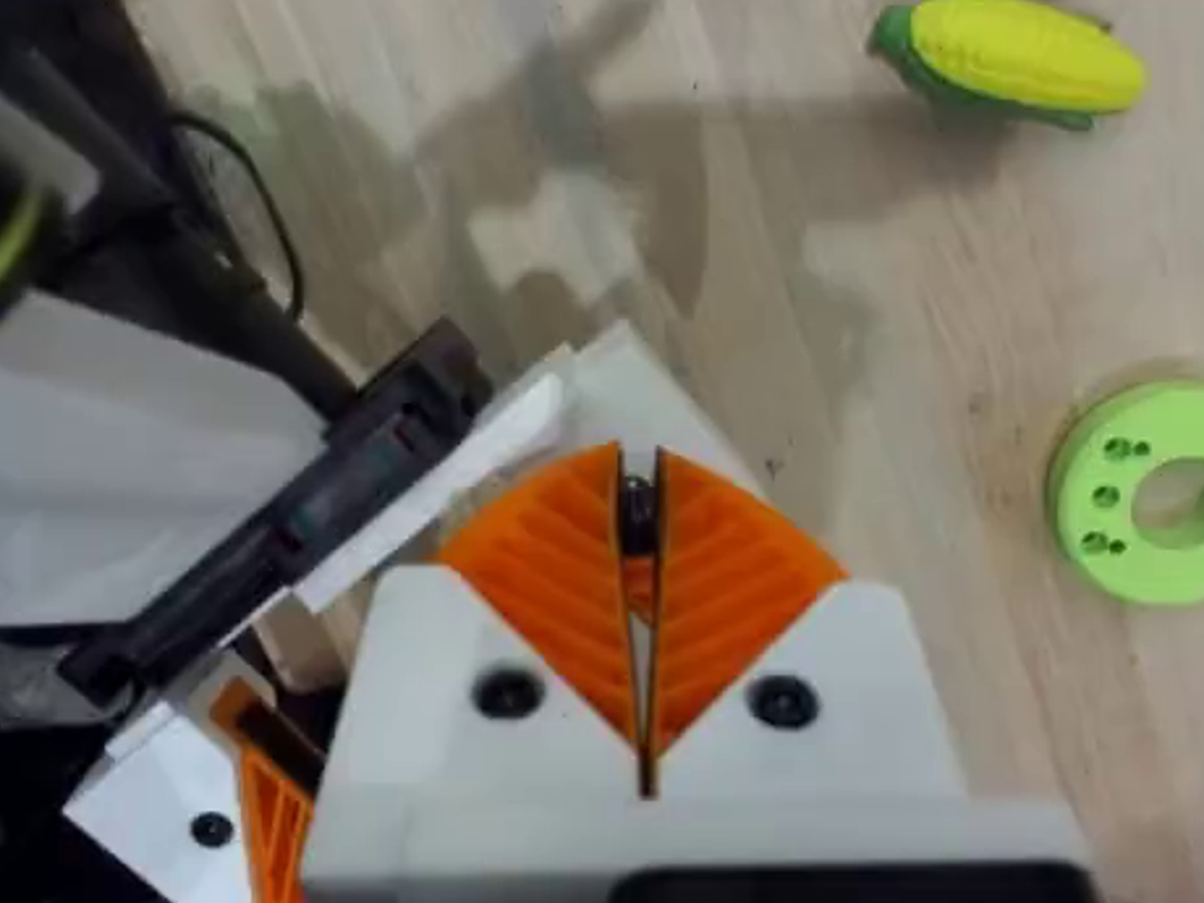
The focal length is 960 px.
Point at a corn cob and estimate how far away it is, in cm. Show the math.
Location: (1014, 58)
Edge pixels: (874, 24), (1148, 84)
Size in the image = sqrt((1148 - 874)^2 + (84 - 24)^2) = 280 px
Actual size ≈ 9.4 cm
Distance from the camera = focal length * actual size / size in the image = 960 * 9.4 / 280 = 32.2 cm
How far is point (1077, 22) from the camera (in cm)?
31.3
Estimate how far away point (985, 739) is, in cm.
42.1
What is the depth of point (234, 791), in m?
0.226
